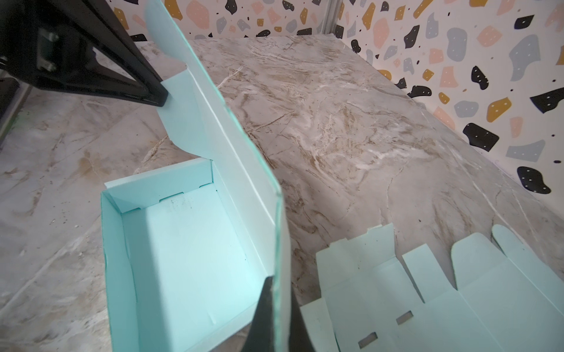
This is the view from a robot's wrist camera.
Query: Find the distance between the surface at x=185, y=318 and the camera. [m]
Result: I'd say 0.173 metres.
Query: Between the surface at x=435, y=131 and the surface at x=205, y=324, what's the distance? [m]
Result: Somewhere around 0.469 metres.
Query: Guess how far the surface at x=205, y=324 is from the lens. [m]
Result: It's about 0.171 metres away.
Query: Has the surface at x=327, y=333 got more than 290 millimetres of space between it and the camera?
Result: no
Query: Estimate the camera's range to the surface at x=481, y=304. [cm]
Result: Around 20.1 centimetres.
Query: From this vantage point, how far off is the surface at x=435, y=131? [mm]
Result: The depth is 383 millimetres.
